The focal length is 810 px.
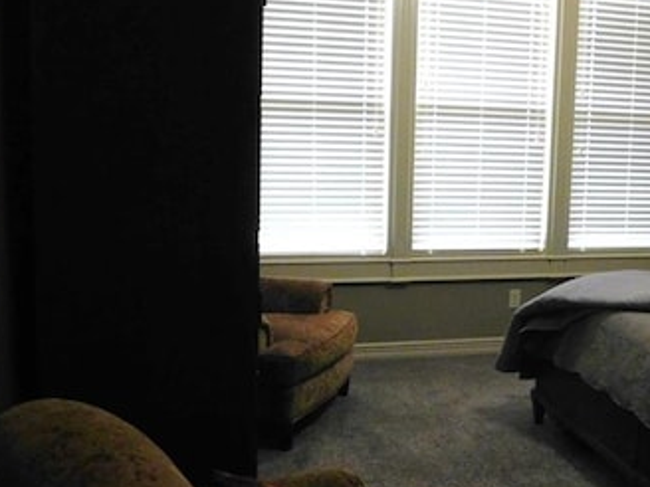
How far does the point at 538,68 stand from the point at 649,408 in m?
2.61

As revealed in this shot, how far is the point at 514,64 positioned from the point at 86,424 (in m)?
3.89

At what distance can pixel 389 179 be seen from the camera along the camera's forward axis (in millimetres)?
4587

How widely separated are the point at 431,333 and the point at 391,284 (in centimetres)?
39

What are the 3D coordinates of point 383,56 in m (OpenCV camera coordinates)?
(0.33, -1.04, 4.51)

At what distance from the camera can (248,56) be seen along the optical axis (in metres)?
1.81

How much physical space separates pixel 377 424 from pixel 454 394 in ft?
1.85

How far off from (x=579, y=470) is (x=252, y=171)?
2.02 meters

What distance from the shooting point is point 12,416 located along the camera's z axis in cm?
127

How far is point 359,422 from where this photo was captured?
12.1 feet

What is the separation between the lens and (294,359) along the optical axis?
11.0ft

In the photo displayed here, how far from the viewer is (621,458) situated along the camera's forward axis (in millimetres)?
2840

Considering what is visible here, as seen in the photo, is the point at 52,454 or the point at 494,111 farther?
the point at 494,111

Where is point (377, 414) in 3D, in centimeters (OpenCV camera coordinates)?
(25, 80, 379)

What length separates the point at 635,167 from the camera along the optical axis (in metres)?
4.81

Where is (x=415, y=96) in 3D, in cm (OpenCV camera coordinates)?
(51, -83, 453)

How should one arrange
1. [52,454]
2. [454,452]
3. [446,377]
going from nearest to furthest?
[52,454] → [454,452] → [446,377]

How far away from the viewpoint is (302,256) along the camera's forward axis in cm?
456

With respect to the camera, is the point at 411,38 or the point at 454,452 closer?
the point at 454,452

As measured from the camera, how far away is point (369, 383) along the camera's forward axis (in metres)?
4.25

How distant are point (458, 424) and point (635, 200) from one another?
6.88 ft

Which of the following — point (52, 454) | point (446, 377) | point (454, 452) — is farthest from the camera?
point (446, 377)
